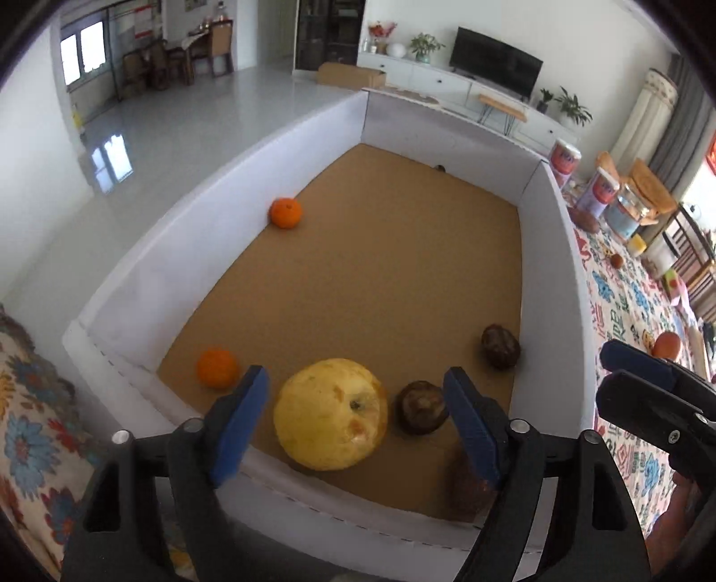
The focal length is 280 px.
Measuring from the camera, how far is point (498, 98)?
5.905 feet

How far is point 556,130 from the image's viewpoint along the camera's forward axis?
1.730 metres

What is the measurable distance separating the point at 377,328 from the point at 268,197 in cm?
16.8

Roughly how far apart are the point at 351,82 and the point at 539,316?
2.719 m

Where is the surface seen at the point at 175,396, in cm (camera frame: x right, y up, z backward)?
(-13.6, -7.6, -16.8)

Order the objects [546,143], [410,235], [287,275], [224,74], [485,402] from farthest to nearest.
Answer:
[224,74] > [546,143] > [410,235] > [287,275] > [485,402]

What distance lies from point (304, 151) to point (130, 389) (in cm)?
28.4

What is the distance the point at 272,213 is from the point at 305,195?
0.061m

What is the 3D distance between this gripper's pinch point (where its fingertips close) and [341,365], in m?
0.014

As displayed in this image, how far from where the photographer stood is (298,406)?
128mm

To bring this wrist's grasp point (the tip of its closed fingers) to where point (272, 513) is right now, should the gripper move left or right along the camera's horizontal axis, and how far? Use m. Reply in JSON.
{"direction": "left", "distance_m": 0.030}

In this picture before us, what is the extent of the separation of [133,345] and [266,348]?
107 millimetres

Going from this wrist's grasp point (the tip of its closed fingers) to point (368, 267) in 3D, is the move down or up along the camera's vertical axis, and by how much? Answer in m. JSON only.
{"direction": "up", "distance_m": 0.063}

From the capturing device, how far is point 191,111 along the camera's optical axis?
1.757 metres

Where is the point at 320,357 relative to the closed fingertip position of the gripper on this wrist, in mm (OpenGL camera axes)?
(-26, -13, -80)

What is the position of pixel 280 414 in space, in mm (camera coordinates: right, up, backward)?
(-39, -62, -133)

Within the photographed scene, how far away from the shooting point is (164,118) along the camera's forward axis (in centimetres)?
168.8

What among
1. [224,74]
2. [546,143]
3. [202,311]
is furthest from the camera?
[224,74]

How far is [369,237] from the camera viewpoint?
0.287m

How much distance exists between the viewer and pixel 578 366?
0.434ft

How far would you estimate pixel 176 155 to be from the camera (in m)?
1.336

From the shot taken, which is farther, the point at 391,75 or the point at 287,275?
the point at 391,75

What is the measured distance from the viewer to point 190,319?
8.27 inches

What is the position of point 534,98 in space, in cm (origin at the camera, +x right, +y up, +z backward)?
(171.3, 188.8, -169.5)

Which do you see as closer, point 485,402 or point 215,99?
point 485,402

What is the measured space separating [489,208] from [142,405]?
1.414 ft

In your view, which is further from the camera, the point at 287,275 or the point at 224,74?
the point at 224,74
